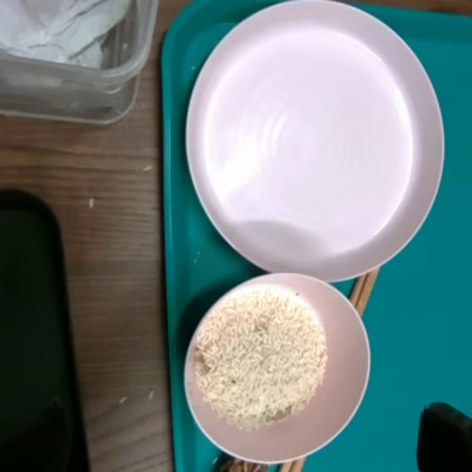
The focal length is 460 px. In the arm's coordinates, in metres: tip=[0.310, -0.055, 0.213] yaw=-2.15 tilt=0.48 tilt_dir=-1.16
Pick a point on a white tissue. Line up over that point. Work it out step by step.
White tissue: pixel (37, 29)
Where the gripper would land: (152, 288)
Error right in the picture ~ -0.063 m
Error up in the picture ~ 0.146 m
Picture right, in the arm's axes = (cos(yaw), sin(yaw)) = (cos(-2.15), sin(-2.15)) = (-0.547, -0.837)
Picture up, in the arm's axes = (-sin(yaw), cos(yaw)) = (0.837, -0.547)
Move = error right * picture right + error up * picture up = -0.063 * (-0.547, -0.837) + 0.146 * (0.837, -0.547) = (0.157, -0.027) m
New position = tip + move = (0.310, -0.055) + (0.157, -0.027) = (0.467, -0.082) m
Length of the move = sqrt(0.157**2 + (-0.027)**2) = 0.159 m
Already lined up (within 0.02 m)? 0.159 >= 0.02, so no
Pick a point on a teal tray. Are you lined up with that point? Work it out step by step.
Teal tray: pixel (451, 314)
Where the gripper would land: (152, 288)
Error right in the picture ~ 0.236 m
Error up in the picture ~ -0.027 m
Picture right, in the arm's axes = (cos(yaw), sin(yaw)) = (cos(-2.15), sin(-2.15)) = (-0.547, -0.837)
Picture up, in the arm's axes = (-sin(yaw), cos(yaw)) = (0.837, -0.547)
Move = error right * picture right + error up * picture up = 0.236 * (-0.547, -0.837) + (-0.027) * (0.837, -0.547) = (-0.152, -0.183) m
New position = tip + move = (0.310, -0.055) + (-0.152, -0.183) = (0.158, -0.238) m
Length of the move = sqrt((-0.152)**2 + (-0.183)**2) = 0.238 m
Lined up (within 0.02 m)? 0.238 >= 0.02, so no
